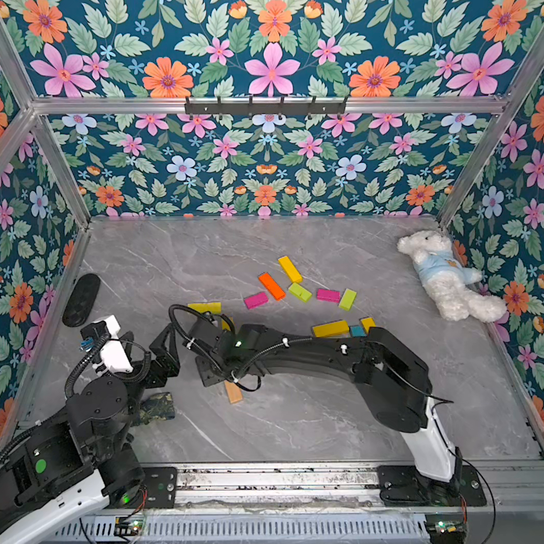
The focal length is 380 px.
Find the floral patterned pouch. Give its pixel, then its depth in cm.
(164, 406), 83.4 cm
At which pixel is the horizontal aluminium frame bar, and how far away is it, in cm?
(37, 105), 94.7 cm
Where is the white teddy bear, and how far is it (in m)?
(436, 261), 0.992 m
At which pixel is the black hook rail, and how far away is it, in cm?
(282, 107), 93.5 cm
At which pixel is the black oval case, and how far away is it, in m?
(83, 296), 1.008 m
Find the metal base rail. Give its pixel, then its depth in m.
(525, 486), 0.764 m
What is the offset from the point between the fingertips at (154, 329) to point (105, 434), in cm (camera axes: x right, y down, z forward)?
-1.9, 9.7, -18.7
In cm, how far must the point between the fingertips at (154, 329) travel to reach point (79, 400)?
21.6
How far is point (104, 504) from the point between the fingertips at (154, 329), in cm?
29.1
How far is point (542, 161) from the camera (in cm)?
86.5
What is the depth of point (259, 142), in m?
1.058
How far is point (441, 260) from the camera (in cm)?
99.6
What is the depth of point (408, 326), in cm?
98.7
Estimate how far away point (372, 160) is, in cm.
110.7
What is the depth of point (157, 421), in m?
0.830
